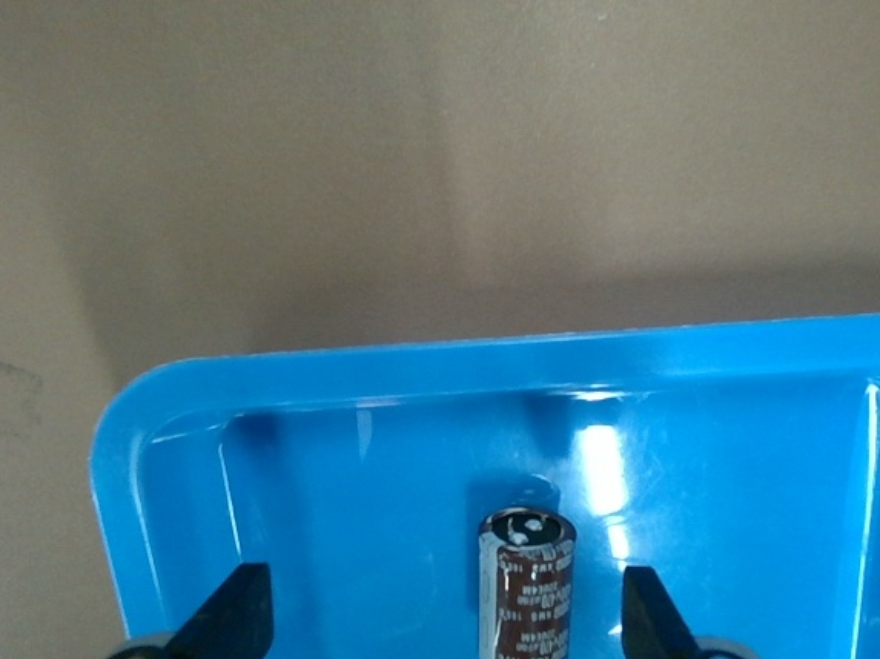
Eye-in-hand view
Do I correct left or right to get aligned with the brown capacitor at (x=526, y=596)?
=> Right.
